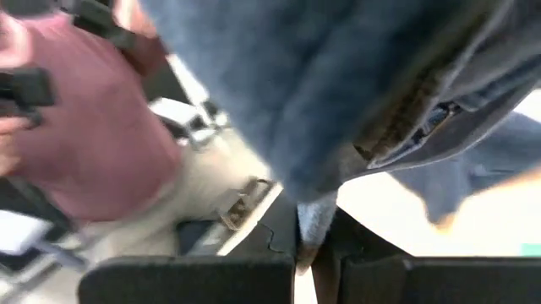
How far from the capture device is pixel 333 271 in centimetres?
6.6

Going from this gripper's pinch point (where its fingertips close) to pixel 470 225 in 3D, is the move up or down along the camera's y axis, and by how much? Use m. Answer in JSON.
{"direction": "down", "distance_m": 0.063}

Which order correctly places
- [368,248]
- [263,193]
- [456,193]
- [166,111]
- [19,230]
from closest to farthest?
1. [368,248]
2. [456,193]
3. [263,193]
4. [19,230]
5. [166,111]

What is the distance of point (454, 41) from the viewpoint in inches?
2.12

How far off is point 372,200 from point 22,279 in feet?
6.966

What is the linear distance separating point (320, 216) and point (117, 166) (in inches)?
29.76

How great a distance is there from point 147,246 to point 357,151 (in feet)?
2.629

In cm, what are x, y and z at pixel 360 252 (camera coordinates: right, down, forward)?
(2.0, 2.2, 6.0)

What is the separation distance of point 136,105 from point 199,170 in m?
0.262

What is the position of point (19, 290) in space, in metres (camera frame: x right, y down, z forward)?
(-1.424, 0.775, 1.532)

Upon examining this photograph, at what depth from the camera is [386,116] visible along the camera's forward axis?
0.202ft

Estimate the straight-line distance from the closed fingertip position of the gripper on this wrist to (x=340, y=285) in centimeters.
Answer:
4.9

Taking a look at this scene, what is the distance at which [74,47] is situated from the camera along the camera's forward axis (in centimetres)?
60.0

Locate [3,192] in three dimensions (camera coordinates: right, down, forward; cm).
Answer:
(-72.5, 10.4, 73.2)

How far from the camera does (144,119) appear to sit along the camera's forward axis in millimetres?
744

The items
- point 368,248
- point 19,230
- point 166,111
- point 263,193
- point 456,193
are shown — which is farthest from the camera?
point 166,111

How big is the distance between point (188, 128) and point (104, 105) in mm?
341

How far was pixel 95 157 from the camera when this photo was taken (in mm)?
663

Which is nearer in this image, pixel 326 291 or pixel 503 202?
pixel 326 291

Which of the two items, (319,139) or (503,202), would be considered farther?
(503,202)

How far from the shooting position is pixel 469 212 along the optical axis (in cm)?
31.9

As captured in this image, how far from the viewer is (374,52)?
5.4 cm

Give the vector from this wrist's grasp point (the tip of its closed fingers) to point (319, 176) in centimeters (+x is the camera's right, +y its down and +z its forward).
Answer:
(0.1, -1.3, -4.5)

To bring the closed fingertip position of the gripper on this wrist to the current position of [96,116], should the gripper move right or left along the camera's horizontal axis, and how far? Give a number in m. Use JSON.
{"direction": "left", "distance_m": 0.426}

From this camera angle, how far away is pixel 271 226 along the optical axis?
0.236ft

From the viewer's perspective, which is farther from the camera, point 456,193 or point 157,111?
point 157,111

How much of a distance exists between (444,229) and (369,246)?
1.031 feet
